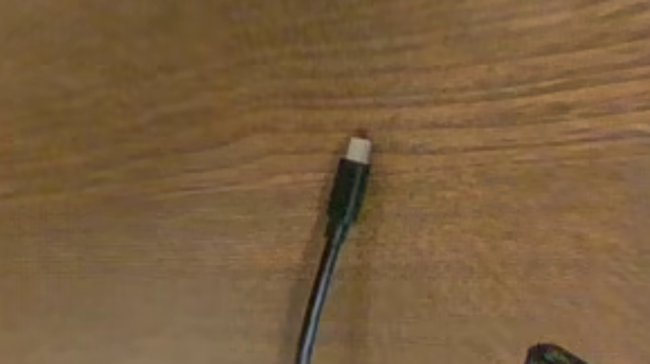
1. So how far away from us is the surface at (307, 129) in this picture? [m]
0.240
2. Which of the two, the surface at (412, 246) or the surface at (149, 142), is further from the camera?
surface at (149, 142)
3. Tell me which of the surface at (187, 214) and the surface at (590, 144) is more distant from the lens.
surface at (187, 214)
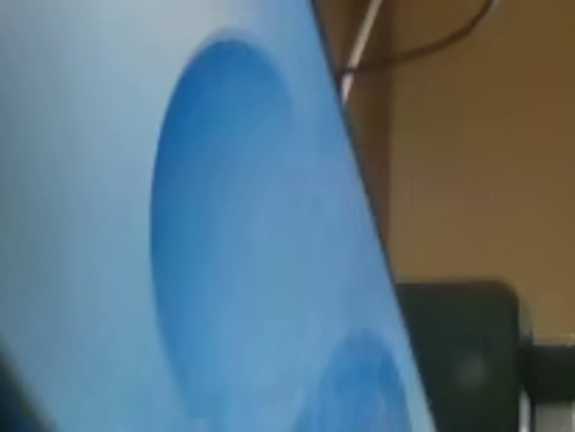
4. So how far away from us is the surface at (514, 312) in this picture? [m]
0.226
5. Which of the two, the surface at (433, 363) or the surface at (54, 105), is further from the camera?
surface at (433, 363)
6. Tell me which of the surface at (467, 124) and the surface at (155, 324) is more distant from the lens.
surface at (467, 124)
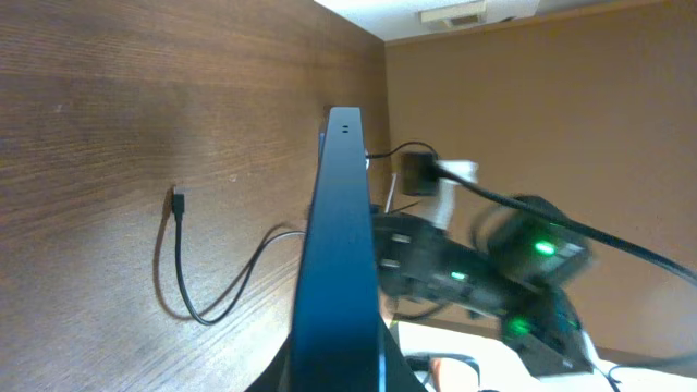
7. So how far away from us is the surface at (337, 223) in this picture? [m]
0.104
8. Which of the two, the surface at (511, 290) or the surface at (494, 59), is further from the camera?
surface at (494, 59)
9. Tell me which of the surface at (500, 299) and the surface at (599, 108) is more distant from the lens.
surface at (599, 108)
